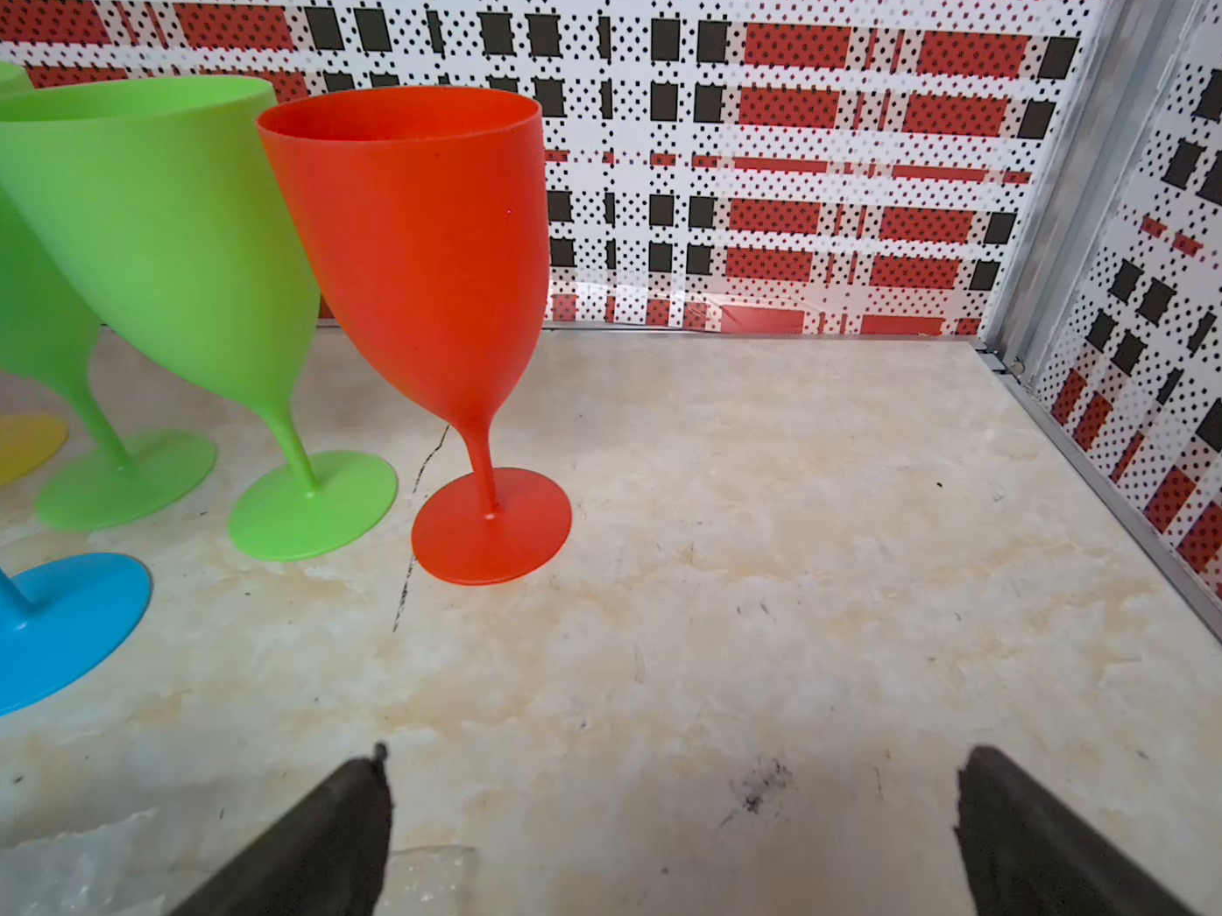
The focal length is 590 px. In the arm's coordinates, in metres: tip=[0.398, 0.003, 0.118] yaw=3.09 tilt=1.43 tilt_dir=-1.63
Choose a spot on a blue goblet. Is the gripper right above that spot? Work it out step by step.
Blue goblet: at (65, 593)
Spot straight below the gripper: below the image
Offset right in the image ≈ -0.252 m
Offset up in the image ≈ 0.125 m
Image right, in the arm's axes = (cos(yaw), sin(yaw)) = (cos(3.09), sin(3.09)) = (-0.999, 0.052)
Image up, in the arm's axes = (-sin(yaw), cos(yaw)) = (-0.052, -0.999)
Move = offset right × image right + offset up × image up = -0.252 × (-0.999, 0.052) + 0.125 × (-0.052, -0.999) = (0.245, -0.138) m
Target = tip + move = (0.398, 0.003) + (0.245, -0.138) = (0.643, -0.135) m
Distance to move = √(0.245² + (-0.138)²) = 0.281 m
Lined up (within 0.02 m)? 0.281 ≥ 0.02, so no
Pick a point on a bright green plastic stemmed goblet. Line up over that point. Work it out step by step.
Bright green plastic stemmed goblet: at (129, 165)
Spot straight below the gripper: below the image
Offset right in the image ≈ -0.160 m
Offset up in the image ≈ 0.137 m
Image right, in the arm's axes = (cos(yaw), sin(yaw)) = (cos(3.09), sin(3.09)) = (-0.999, 0.052)
Image up, in the arm's axes = (-sin(yaw), cos(yaw)) = (-0.052, -0.999)
Move = offset right × image right + offset up × image up = -0.160 × (-0.999, 0.052) + 0.137 × (-0.052, -0.999) = (0.153, -0.145) m
Target = tip + move = (0.398, 0.003) + (0.153, -0.145) = (0.551, -0.142) m
Distance to move = √(0.153² + (-0.145)²) = 0.211 m
Lined up to begin with (within 0.02 m)? 0.211 ≥ 0.02, so no
